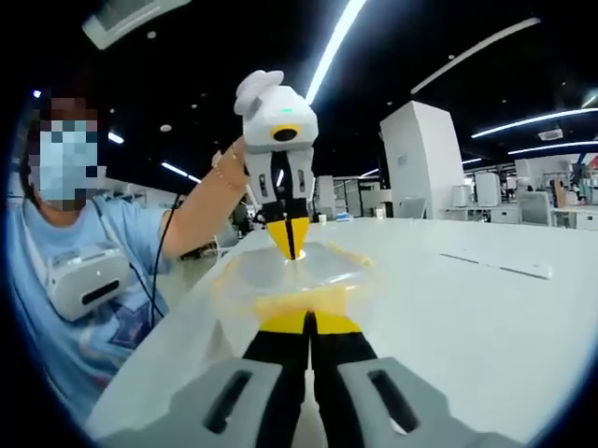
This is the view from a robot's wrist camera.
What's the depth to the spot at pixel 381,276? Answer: It's 34 cm away.
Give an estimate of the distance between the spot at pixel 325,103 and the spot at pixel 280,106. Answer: Roughly 348 cm.
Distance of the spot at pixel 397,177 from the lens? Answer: It's roughly 324 cm from the lens.
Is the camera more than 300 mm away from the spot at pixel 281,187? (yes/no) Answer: no
